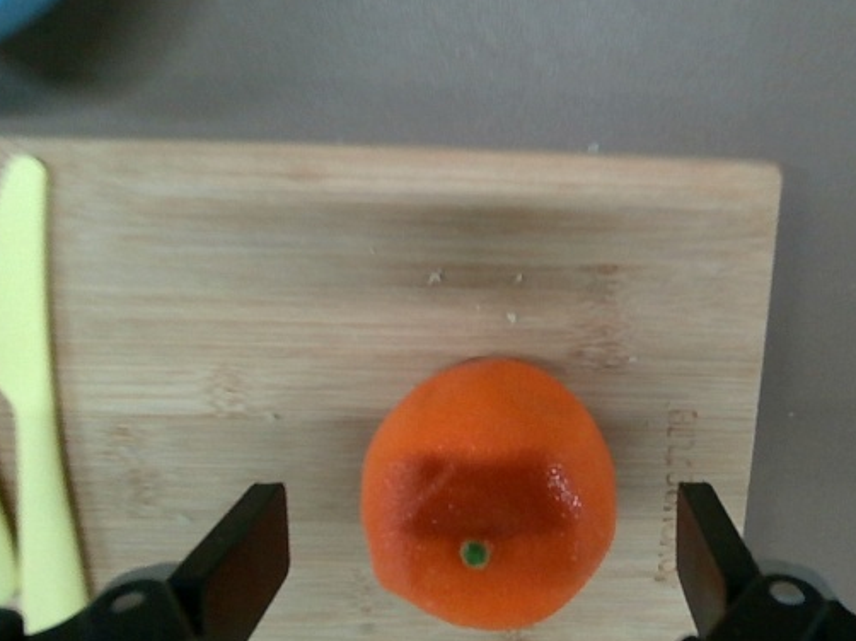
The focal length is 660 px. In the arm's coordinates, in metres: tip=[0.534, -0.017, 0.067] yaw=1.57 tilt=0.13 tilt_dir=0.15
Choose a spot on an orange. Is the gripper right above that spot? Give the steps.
Orange: pixel (488, 498)
Spot straight below the gripper: (485, 482)
Gap right in the image ≈ 0.000 m
Gap up in the image ≈ -0.004 m
Image right, in the arm's axes = (cos(yaw), sin(yaw)) = (cos(1.57), sin(1.57)) = (0.001, 1.000)
Image up, in the arm's axes = (-sin(yaw), cos(yaw)) = (-1.000, 0.001)
Move = gap right · image right + gap up · image up = 0.000 · (0.001, 1.000) + (-0.004) · (-1.000, 0.001) = (0.004, 0.000) m
Goal = tip + move = (0.534, -0.017) + (0.004, 0.000) = (0.538, -0.017) m
Distance to move = √(0.004² + 0.000²) = 0.004 m
Lined up (within 0.02 m)? 0.004 < 0.02, so yes
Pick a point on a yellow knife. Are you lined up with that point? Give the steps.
Yellow knife: pixel (19, 341)
Spot straight below the gripper: (485, 482)
Gap right in the image ≈ -0.150 m
Gap up in the image ≈ 0.025 m
Image right, in the arm's axes = (cos(yaw), sin(yaw)) = (cos(1.57), sin(1.57)) = (0.001, 1.000)
Image up, in the arm's axes = (-sin(yaw), cos(yaw)) = (-1.000, 0.001)
Move = gap right · image right + gap up · image up = -0.150 · (0.001, 1.000) + 0.025 · (-1.000, 0.001) = (-0.025, -0.150) m
Goal = tip + move = (0.534, -0.017) + (-0.025, -0.150) = (0.509, -0.167) m
Distance to move = √((-0.025)² + (-0.150)²) = 0.152 m
Lined up (within 0.02 m)? 0.152 ≥ 0.02, so no
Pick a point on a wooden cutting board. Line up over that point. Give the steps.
Wooden cutting board: pixel (318, 273)
Spot straight below the gripper: (485, 482)
Gap right in the image ≈ -0.054 m
Gap up in the image ≈ 0.044 m
Image right, in the arm's axes = (cos(yaw), sin(yaw)) = (cos(1.57), sin(1.57)) = (0.001, 1.000)
Image up, in the arm's axes = (-sin(yaw), cos(yaw)) = (-1.000, 0.001)
Move = gap right · image right + gap up · image up = -0.054 · (0.001, 1.000) + 0.044 · (-1.000, 0.001) = (-0.044, -0.054) m
Goal = tip + move = (0.534, -0.017) + (-0.044, -0.054) = (0.490, -0.071) m
Distance to move = √((-0.044)² + (-0.054)²) = 0.070 m
Lined up before the move (within 0.02 m)? 0.070 ≥ 0.02, so no
